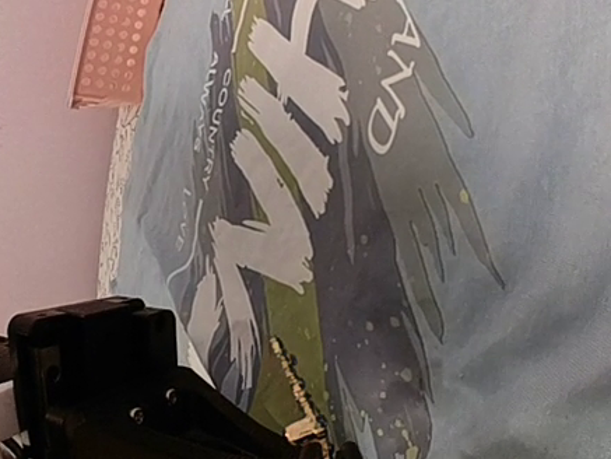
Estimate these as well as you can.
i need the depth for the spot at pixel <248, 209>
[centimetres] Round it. Roughly 23 cm.
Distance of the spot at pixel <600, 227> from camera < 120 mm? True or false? True.
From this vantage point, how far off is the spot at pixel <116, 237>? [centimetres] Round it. It's 59 cm away.
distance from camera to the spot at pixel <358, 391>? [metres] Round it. It's 0.15 m away.
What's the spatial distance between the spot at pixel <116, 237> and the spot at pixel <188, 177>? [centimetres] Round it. Best guess: 32 cm.
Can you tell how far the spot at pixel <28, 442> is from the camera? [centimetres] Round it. It's roughly 14 cm from the lens.
